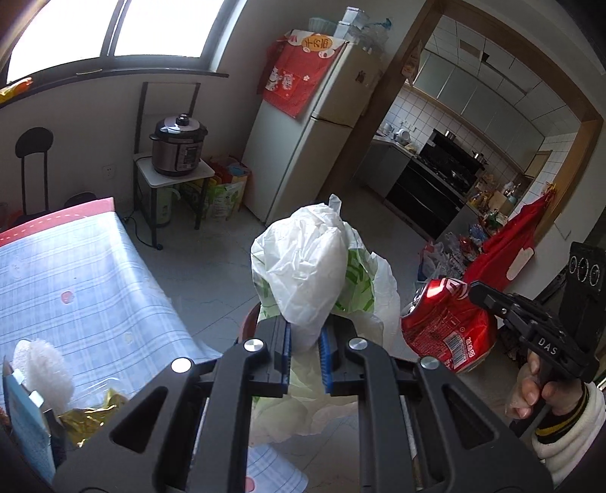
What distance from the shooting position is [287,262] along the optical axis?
0.097 m

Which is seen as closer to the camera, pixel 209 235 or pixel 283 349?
pixel 283 349

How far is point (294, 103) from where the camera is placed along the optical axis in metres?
1.164

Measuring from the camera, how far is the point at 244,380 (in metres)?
0.061

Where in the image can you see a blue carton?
(23, 417)

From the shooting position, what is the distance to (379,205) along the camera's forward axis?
292.9cm

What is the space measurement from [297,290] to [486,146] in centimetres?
359.7

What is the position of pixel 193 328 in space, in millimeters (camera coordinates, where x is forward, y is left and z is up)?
(959, 515, -400)

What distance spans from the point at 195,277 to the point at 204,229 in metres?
0.392

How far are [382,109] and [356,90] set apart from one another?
45.0cm

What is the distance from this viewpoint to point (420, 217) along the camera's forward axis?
2770 mm

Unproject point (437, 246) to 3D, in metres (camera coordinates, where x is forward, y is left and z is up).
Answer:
(2.248, -1.459, -0.029)

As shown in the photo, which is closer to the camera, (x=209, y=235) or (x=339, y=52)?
(x=339, y=52)

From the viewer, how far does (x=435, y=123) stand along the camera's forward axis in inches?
102.82

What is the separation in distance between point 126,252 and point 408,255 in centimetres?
243.8

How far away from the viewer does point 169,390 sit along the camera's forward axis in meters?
0.051

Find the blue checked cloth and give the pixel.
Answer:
(76, 273)

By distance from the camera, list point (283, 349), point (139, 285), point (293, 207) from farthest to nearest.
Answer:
point (293, 207) > point (139, 285) > point (283, 349)

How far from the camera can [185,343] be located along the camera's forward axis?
0.845 feet
